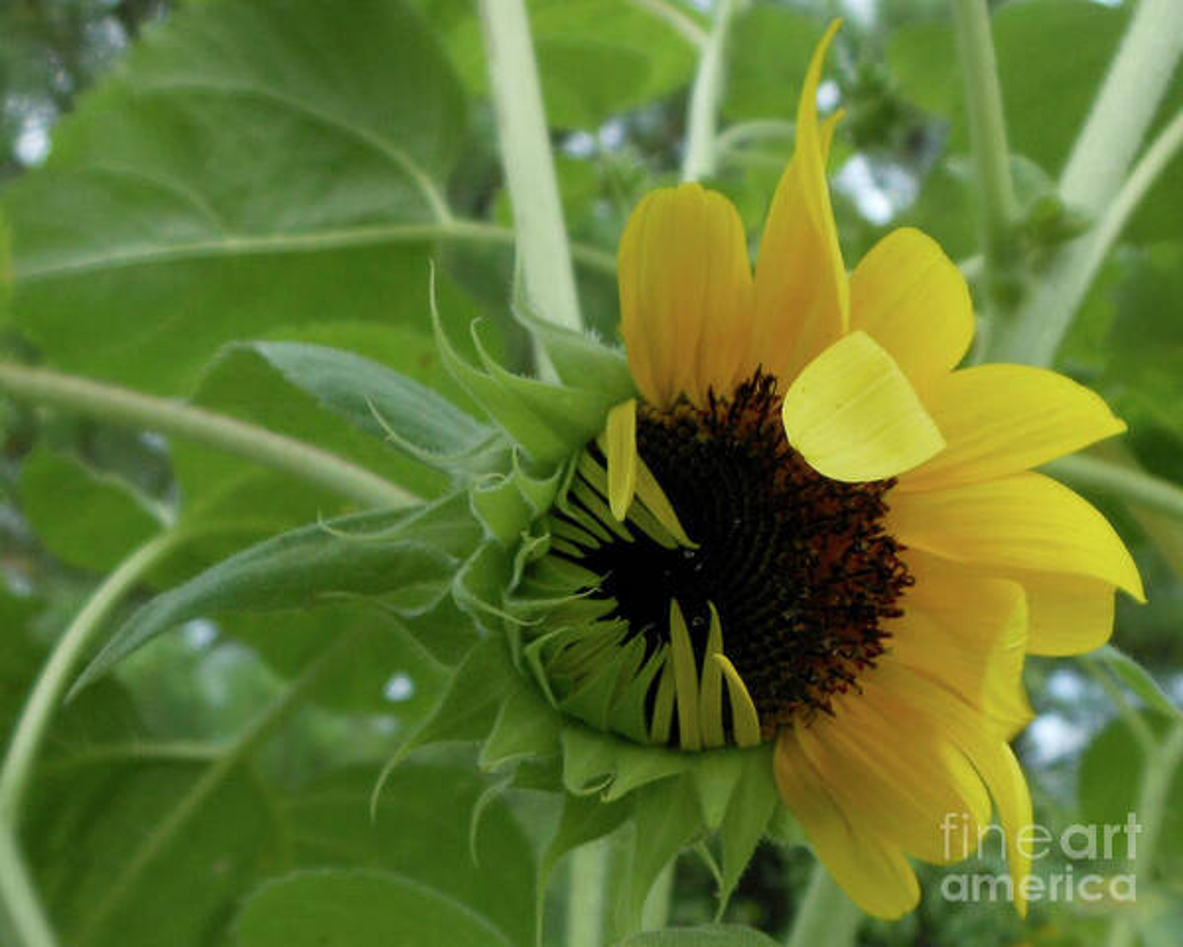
[request] How broad is the sunflower? Report lengths in millimeters.
[reply] 110 millimeters
[request] Length of the curled yellow petal located at (801, 245) (longest side)? Report lengths in millimeters.
[reply] 45 millimeters
[request] For a 100 millimeters opening, is the flower disc florets narrow enough?
[reply] Yes
[request] Say how far the flower disc florets located at (754, 555) is from the sunflower located at (823, 529). Report lengths in millimeters.
[reply] 10 millimeters
